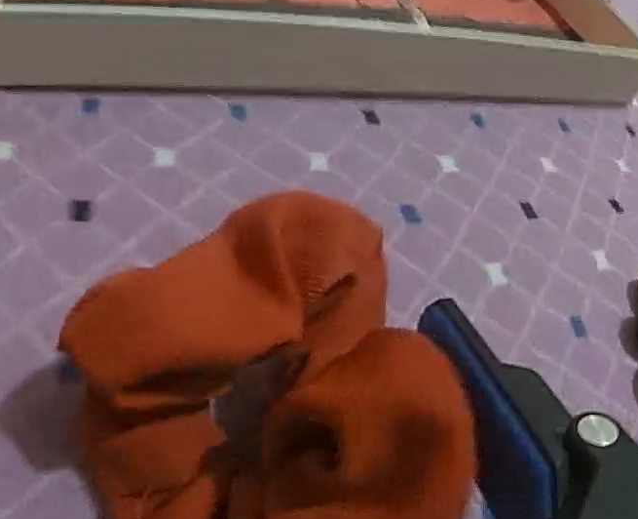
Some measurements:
depth to point (188, 189) (centimeters): 18.5
depth to point (471, 142) (centimeters): 24.0
depth to point (357, 496) (centimeters): 9.5
depth to point (68, 112) (centimeters): 18.9
